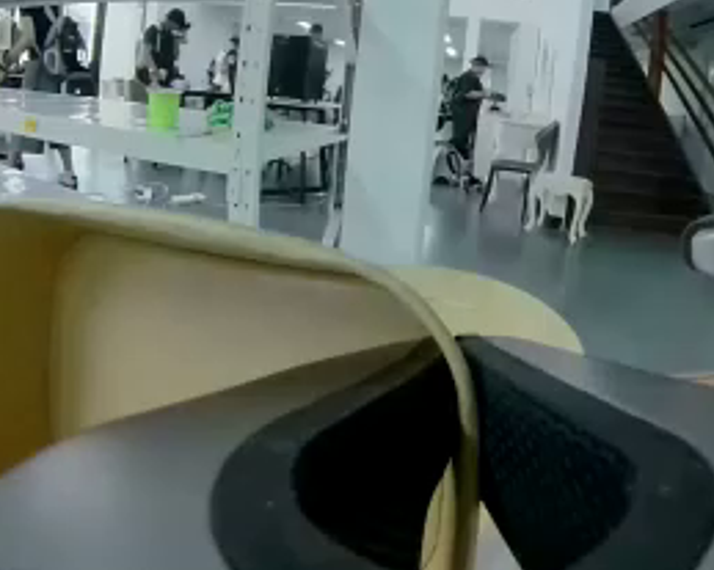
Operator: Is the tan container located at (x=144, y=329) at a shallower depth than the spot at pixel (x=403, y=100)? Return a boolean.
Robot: True
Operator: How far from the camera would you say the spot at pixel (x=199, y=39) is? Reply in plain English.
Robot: Depth: 474 centimetres.
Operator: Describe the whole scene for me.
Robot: A large tan object with a curved rim fills much of the foreground, along with grey and black parts that look like a gripper. Behind it is a bright indoor workspace with white shelving, a white pillar and several people standing at tables. A dark staircase rises on the right, near a chair and a small white stool with curved legs.
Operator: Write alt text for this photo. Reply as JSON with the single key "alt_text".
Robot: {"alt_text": "A close-up of a curved tan object and dark gripper parts, with a bright workshop, people, white shelving and a staircase behind."}
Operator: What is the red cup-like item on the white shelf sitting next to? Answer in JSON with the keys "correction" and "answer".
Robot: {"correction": "The cup-like item on the white shelf is bright green, not red.", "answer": "It is next to another green item."}
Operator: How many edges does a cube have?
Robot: A cube has 12 edges.
